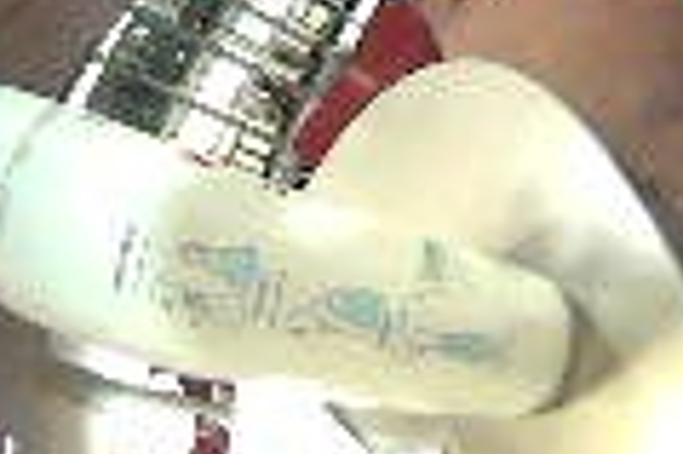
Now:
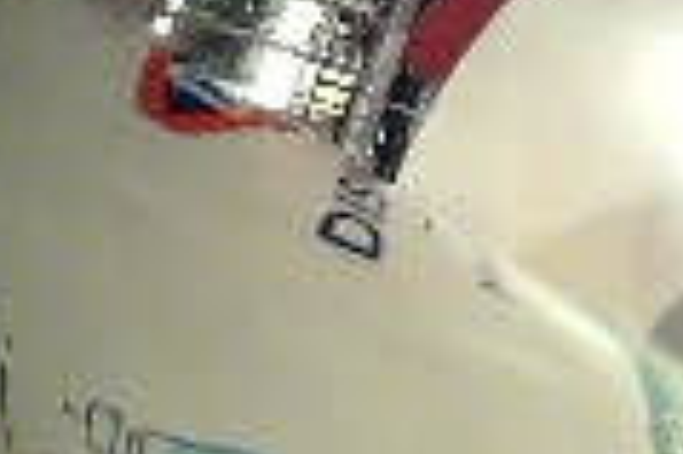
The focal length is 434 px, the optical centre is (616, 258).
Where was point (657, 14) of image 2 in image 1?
[373, 169]
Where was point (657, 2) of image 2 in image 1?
[375, 161]
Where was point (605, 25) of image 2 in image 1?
[360, 170]
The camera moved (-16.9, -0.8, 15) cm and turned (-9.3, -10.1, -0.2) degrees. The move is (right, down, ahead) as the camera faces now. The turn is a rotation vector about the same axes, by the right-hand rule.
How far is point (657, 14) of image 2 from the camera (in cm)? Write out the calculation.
Match in image 1: (373, 169)
Lens distortion: too large to triangulate
Estimated depth ~ 20.5 cm
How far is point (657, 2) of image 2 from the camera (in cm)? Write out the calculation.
Match in image 1: (375, 161)
Lens distortion: too large to triangulate
Estimated depth ~ 20.7 cm
